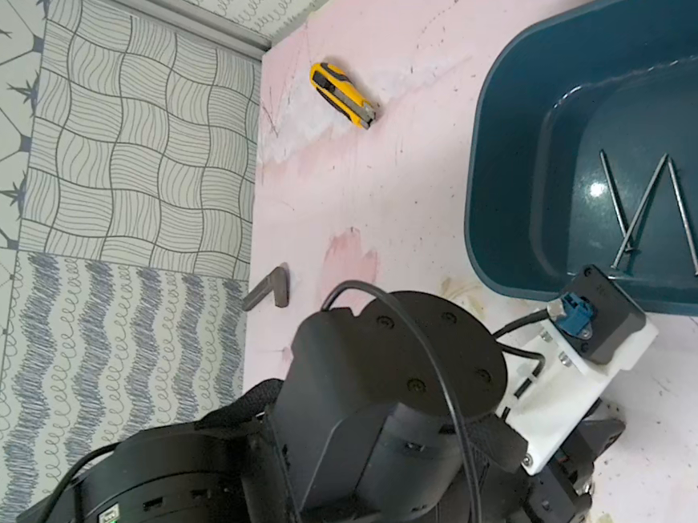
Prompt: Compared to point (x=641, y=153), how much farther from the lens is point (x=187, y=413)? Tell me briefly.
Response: Point (x=187, y=413) is farther from the camera than point (x=641, y=153) by 48.2 centimeters.

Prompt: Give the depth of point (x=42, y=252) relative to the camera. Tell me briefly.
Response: From the lens, point (x=42, y=252) is about 74.1 centimeters away.

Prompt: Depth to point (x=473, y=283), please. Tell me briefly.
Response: From where the picture was taken, point (x=473, y=283) is about 44.5 centimeters away.

